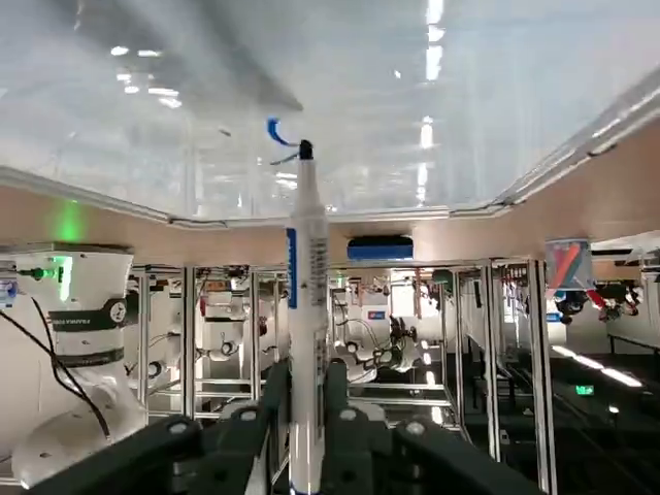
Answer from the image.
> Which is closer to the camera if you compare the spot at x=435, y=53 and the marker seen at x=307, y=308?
the spot at x=435, y=53
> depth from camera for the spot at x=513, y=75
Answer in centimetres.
12.4 centimetres
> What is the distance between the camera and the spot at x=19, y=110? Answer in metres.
0.140 metres
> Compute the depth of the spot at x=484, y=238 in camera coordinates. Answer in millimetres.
673 millimetres
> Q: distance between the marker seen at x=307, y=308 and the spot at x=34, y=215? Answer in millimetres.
371 millimetres
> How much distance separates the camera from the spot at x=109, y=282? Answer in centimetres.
73.1 centimetres
